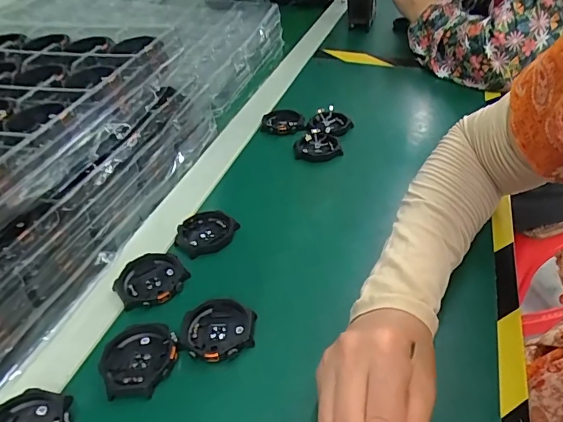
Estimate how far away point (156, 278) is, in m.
0.350
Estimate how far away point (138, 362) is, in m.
0.296
